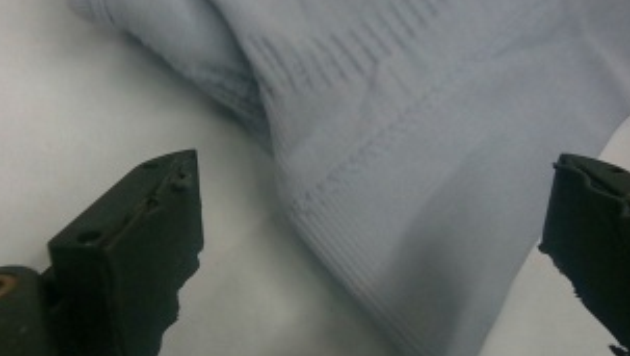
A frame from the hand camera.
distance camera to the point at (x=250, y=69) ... 11.8 centimeters
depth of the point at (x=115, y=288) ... 6.5 centimeters
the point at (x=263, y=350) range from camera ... 11.6 centimeters
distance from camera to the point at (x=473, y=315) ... 12.2 centimeters
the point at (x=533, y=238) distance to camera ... 14.0 centimeters
